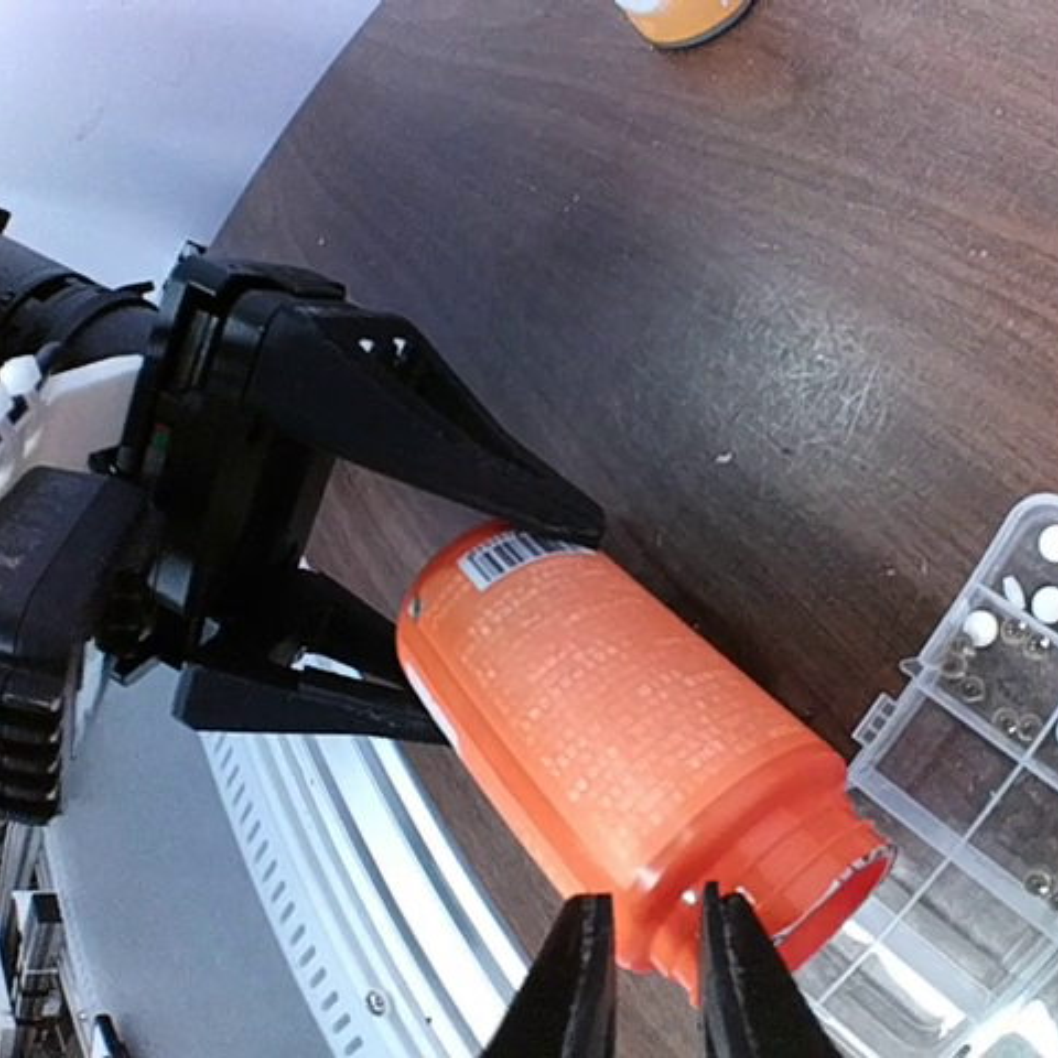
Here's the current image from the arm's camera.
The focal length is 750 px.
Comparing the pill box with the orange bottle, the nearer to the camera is the orange bottle.
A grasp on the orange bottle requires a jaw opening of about 0.05 m.
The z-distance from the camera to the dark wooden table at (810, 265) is 0.21 m.
